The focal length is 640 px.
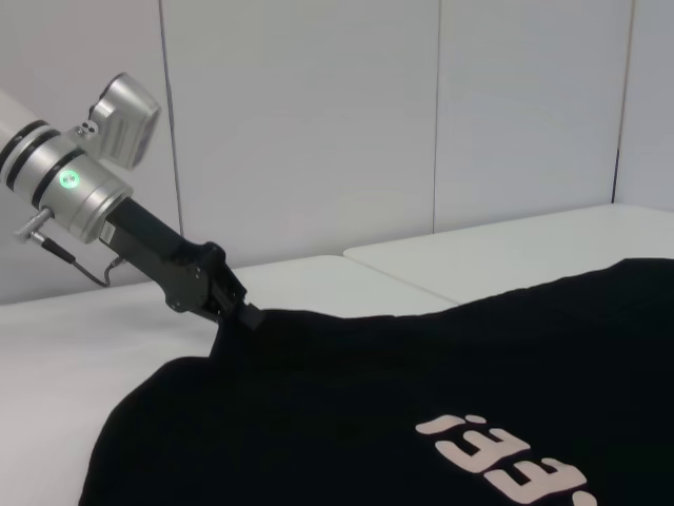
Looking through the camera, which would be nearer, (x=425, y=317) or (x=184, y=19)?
(x=425, y=317)

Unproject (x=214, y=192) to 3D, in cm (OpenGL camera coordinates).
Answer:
(-16.3, 7.8, -80.7)

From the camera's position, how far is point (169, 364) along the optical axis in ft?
1.64

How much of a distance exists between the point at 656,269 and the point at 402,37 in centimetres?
44.6

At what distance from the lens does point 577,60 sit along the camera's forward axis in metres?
1.06

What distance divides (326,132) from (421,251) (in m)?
0.21

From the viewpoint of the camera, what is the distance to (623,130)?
45.10 inches

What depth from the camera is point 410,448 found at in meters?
0.40

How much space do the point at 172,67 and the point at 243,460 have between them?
51.3cm

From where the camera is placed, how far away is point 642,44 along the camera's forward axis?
3.567 feet

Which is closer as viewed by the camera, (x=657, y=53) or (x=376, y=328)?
(x=376, y=328)

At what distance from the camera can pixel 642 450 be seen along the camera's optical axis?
1.290 feet

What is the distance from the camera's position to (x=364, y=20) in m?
0.85

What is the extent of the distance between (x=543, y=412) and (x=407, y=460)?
0.377 ft

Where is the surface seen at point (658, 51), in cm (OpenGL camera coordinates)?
(52.1, 33.6, -106.6)

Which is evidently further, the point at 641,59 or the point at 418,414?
the point at 641,59

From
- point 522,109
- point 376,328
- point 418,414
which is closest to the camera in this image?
point 418,414

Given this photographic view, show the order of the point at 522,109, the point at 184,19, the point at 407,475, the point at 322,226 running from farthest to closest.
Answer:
the point at 522,109 → the point at 322,226 → the point at 184,19 → the point at 407,475

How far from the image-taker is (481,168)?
1.02m

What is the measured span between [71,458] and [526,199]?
857 mm

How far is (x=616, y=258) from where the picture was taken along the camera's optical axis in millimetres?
832

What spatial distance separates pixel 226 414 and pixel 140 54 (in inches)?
18.34

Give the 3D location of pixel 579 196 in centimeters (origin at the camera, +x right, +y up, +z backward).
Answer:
(42.0, 10.2, -114.3)
